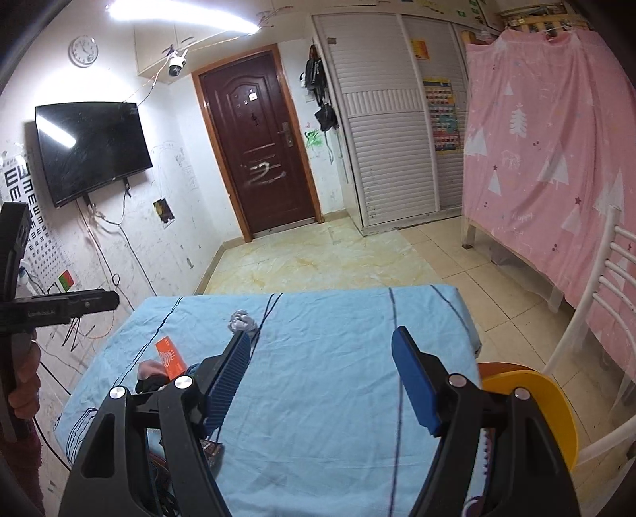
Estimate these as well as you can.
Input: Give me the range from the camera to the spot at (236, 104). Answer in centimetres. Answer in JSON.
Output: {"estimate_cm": 191.8}
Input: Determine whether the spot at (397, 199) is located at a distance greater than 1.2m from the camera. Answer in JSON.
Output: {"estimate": true}
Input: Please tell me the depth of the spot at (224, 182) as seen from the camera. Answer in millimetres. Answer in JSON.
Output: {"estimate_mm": 2279}
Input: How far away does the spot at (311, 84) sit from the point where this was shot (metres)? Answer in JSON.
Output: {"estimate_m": 1.478}
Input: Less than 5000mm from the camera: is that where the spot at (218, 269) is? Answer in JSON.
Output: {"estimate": true}
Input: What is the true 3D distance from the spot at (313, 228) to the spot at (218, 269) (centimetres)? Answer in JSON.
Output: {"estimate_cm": 106.1}
